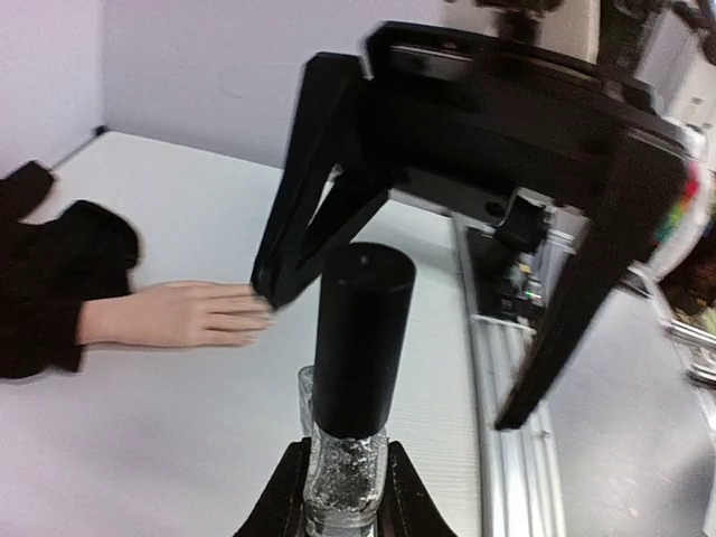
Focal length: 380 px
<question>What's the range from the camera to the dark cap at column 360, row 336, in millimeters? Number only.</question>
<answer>59</answer>
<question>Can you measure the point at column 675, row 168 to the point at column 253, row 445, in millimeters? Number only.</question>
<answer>346</answer>
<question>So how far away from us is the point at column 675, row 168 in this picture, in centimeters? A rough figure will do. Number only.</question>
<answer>7</answer>
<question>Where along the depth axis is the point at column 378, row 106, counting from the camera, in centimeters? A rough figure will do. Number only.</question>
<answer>12</answer>
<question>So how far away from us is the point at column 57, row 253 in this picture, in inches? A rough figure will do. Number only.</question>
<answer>14</answer>
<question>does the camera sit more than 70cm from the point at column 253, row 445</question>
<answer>no</answer>
